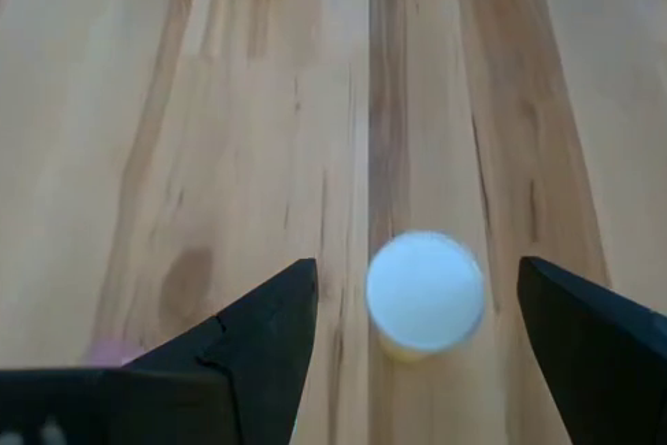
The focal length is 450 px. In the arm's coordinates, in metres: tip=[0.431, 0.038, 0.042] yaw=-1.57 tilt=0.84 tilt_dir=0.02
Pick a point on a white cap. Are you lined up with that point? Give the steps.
White cap: pixel (425, 293)
Where the gripper would land if it went straight down: (425, 273)
Offset right in the image ≈ -0.001 m
Offset up in the image ≈ -0.008 m
Image right, in the arm's axes = (cos(yaw), sin(yaw)) = (cos(-1.57), sin(-1.57)) = (0.001, -1.000)
Image up, in the arm's axes = (-sin(yaw), cos(yaw)) = (1.000, 0.001)
Move = offset right × image right + offset up × image up = -0.001 × (0.001, -1.000) + (-0.008) × (1.000, 0.001) = (-0.008, 0.001) m
Goal = tip + move = (0.431, 0.038) + (-0.008, 0.001) = (0.423, 0.039) m
Distance to move = √((-0.008)² + 0.001²) = 0.008 m
Lined up (within 0.02 m)? 0.008 < 0.02, so yes
